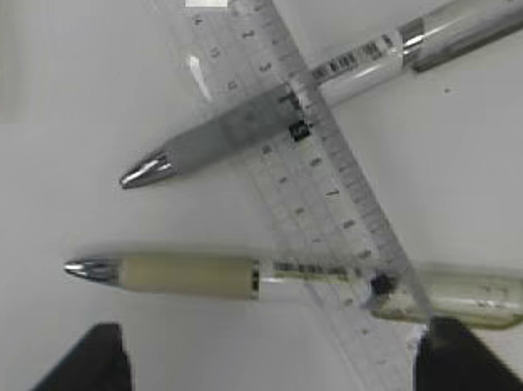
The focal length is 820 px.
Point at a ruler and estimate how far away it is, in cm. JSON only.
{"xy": [241, 52], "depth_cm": 23.3}
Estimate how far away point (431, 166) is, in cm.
24.2
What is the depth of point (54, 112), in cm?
23.6
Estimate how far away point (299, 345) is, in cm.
24.8
